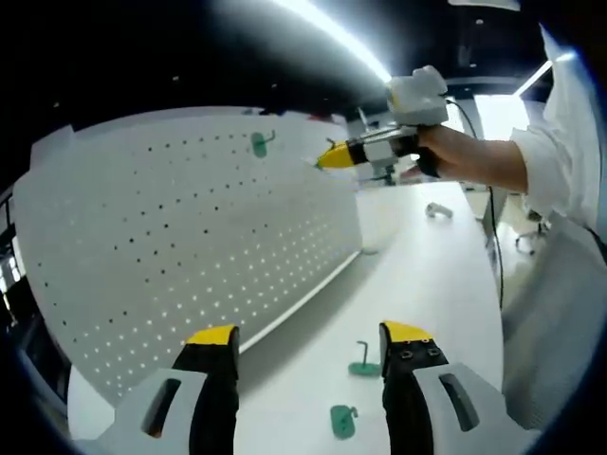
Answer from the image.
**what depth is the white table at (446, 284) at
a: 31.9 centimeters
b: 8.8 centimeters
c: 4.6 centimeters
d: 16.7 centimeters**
a

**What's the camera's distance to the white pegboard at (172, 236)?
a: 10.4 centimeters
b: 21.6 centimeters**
b

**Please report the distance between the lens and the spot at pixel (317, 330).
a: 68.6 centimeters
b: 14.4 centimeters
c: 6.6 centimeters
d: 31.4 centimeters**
d

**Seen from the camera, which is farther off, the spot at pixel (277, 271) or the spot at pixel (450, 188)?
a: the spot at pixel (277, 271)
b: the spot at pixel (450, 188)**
b

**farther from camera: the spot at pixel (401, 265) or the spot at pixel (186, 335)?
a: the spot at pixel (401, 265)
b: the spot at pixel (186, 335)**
a

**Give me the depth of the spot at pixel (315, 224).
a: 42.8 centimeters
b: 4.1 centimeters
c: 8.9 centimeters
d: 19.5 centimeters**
a

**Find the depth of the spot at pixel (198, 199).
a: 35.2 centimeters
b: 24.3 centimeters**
b

